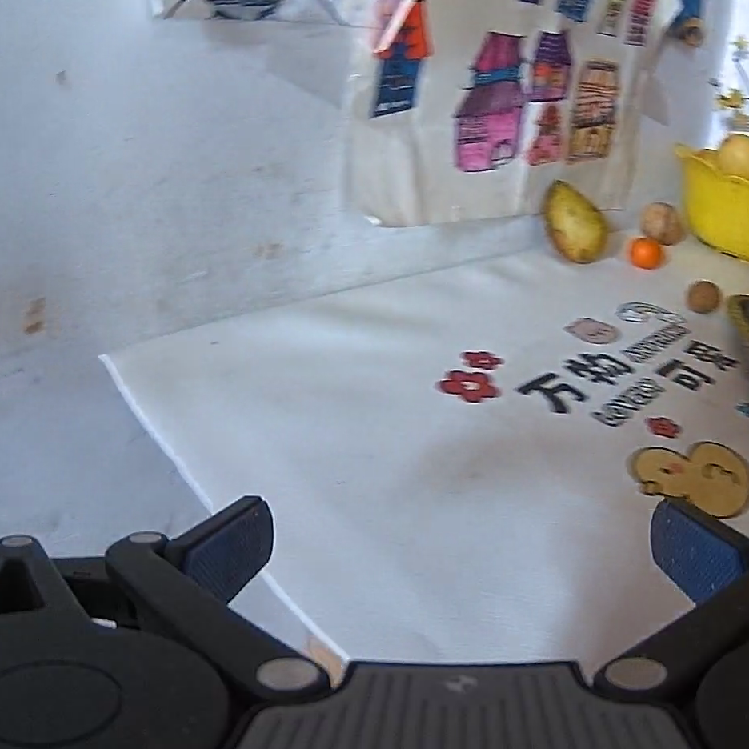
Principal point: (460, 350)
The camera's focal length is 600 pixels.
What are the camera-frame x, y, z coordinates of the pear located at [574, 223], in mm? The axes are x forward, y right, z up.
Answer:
[494, 98, 115]
